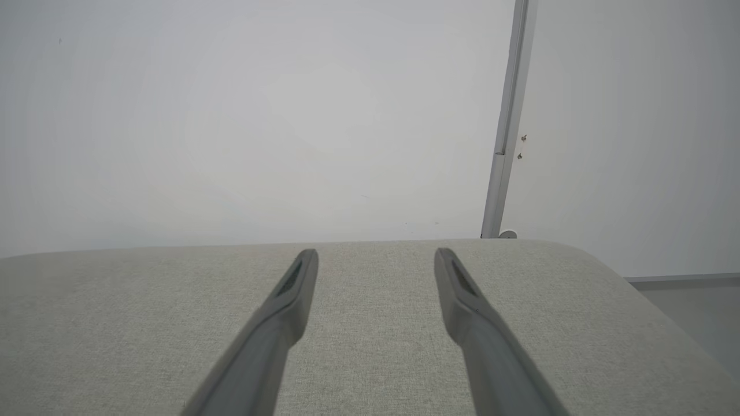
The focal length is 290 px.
The spot at (540, 63) is how far from the camera? No need to be exact. Spell it out. Answer: fifty-two centimetres
Determine whether the spot at (219, 17) or the post @ (506, 132) is closer to the camera. Answer: the spot at (219, 17)
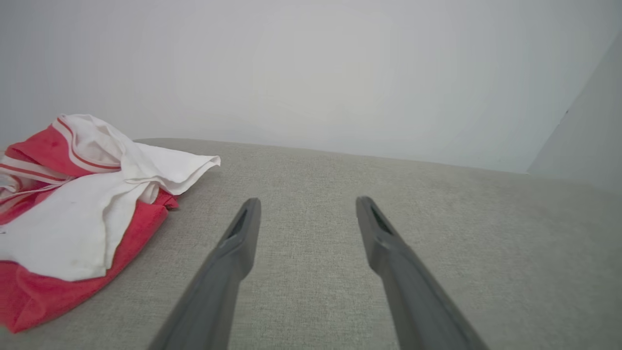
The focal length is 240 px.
The garment @ (73, 219) is how far from the camera? No need to be exact. Spell it out. Answer: nineteen centimetres
Determine whether the spot at (194, 126) or the spot at (176, 231) is closer to the camera. Answer: the spot at (176, 231)
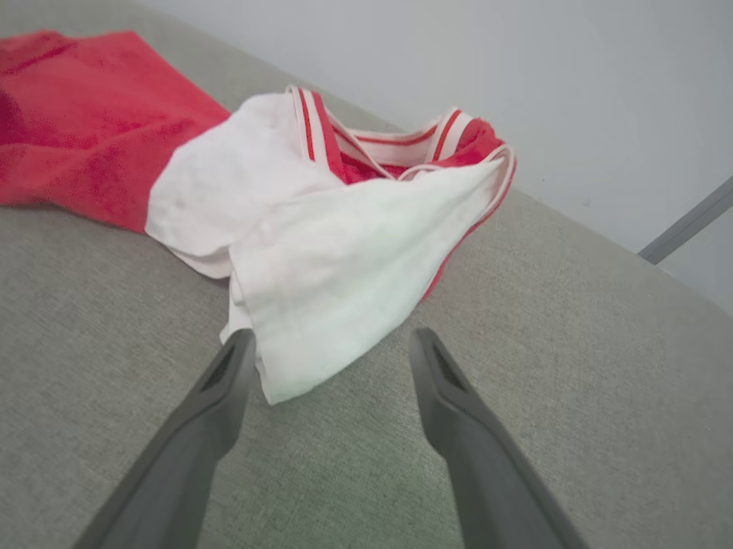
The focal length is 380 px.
The spot at (195, 335) is how far from the camera? No need to be exact. Spell it out. Answer: seventeen centimetres
Determine whether the garment @ (292, 229) or the spot at (649, 81) is closer to the camera. Answer: the garment @ (292, 229)
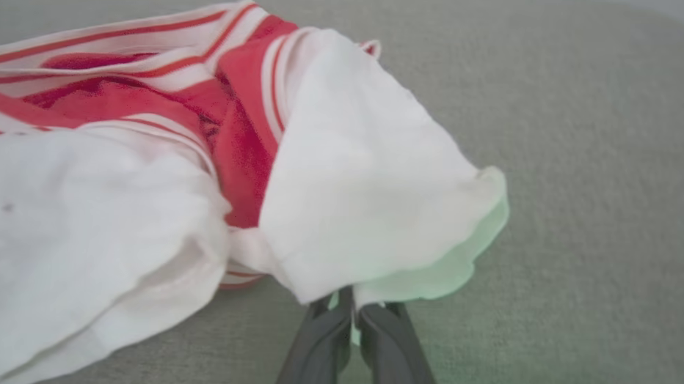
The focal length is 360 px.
The spot at (163, 380) is how far from the camera? No need to be exact. Spell it out. Answer: fourteen centimetres
Determine whether the spot at (153, 170) or the spot at (100, 87) is closer to the camera. Answer: the spot at (153, 170)
